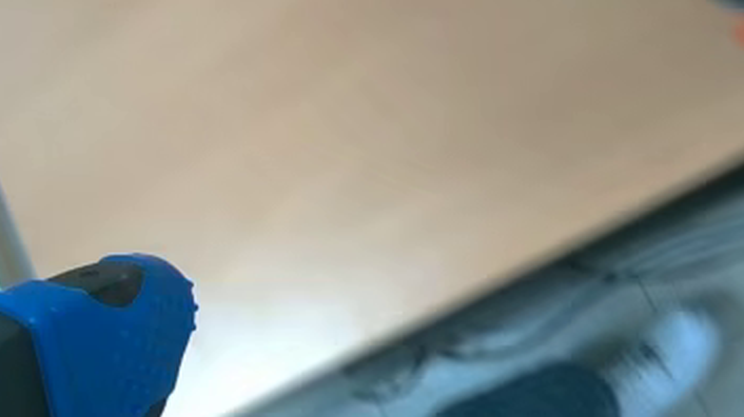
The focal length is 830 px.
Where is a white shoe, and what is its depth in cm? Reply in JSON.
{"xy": [662, 369], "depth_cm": 107.1}
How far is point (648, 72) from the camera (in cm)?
42.6
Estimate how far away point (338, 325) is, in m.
0.501
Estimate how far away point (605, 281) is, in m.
1.178
